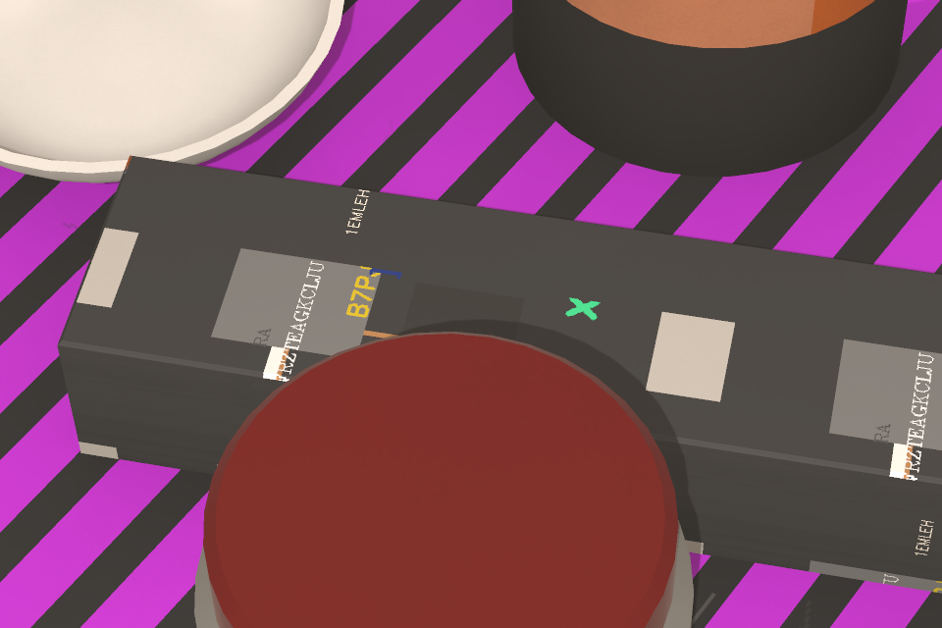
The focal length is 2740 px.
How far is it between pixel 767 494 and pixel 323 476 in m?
0.132

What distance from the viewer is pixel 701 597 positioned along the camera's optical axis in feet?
1.734

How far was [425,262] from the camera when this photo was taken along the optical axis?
53.4cm

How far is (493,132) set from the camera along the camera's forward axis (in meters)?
0.605

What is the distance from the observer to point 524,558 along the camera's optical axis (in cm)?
39.8

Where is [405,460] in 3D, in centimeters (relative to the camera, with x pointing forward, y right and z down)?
(40.9, -1.0, 2.2)

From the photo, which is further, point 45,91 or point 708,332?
point 45,91

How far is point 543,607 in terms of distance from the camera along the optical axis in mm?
393

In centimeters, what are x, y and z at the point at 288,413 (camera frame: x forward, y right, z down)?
(41.5, -2.8, 1.5)

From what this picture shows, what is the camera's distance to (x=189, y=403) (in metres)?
0.530

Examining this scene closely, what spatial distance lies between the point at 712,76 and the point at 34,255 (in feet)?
0.488

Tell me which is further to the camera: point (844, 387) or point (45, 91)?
point (45, 91)

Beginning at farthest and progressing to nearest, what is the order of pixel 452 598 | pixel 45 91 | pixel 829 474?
1. pixel 45 91
2. pixel 829 474
3. pixel 452 598

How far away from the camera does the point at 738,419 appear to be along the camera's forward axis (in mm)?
509

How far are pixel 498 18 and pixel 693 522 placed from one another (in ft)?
0.498

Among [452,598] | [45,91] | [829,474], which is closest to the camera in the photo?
[452,598]

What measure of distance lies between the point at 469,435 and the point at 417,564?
0.024 meters

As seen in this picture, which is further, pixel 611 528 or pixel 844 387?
pixel 844 387

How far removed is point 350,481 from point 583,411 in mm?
37

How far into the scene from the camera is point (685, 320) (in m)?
0.524

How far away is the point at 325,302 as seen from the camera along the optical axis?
52.8 centimetres

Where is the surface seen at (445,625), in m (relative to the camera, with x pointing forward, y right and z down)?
(0.391, -0.004, 0.044)

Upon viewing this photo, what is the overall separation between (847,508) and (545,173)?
0.397 ft
